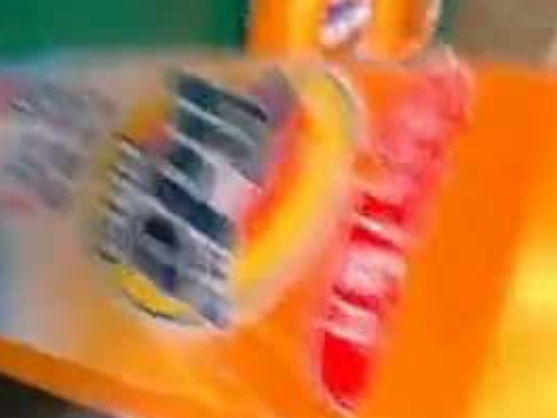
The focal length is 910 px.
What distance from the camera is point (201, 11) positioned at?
55.3 centimetres

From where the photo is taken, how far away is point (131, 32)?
1.622ft

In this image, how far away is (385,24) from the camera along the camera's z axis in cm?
64.8

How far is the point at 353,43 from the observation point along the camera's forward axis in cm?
58.9
